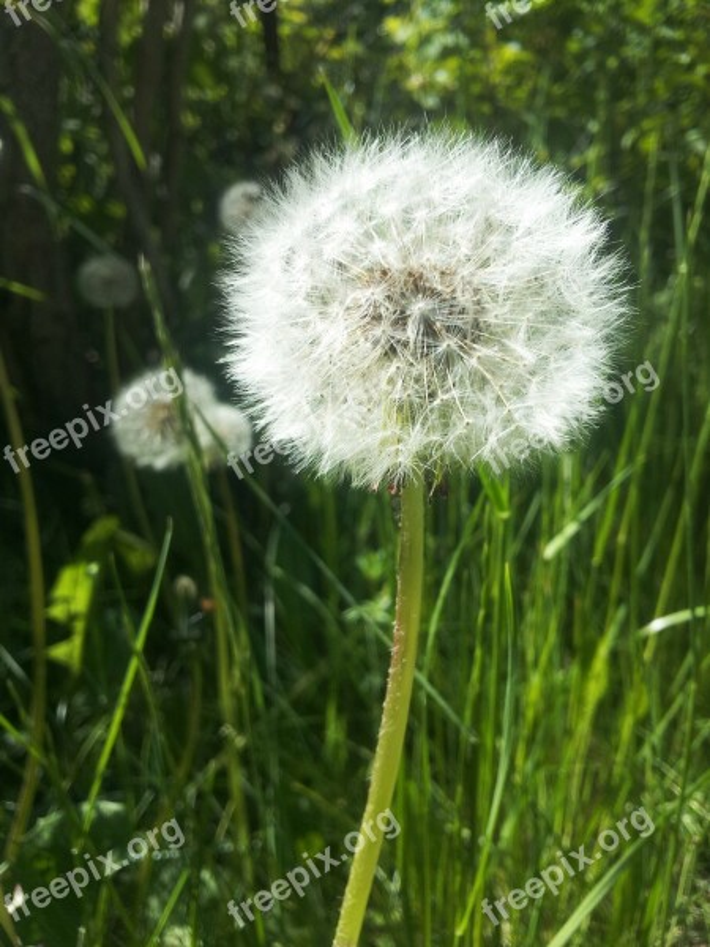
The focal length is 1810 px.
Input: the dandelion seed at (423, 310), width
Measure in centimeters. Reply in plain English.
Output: The dandelion seed at (423, 310) is roughly 4.5 centimetres across.
